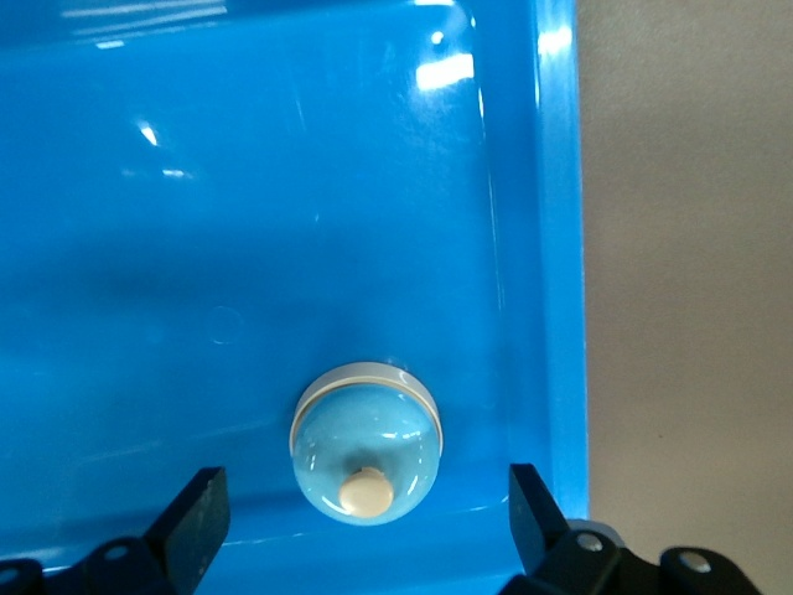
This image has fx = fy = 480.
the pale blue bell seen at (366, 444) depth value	17.4 cm
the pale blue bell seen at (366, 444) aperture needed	6.0 cm
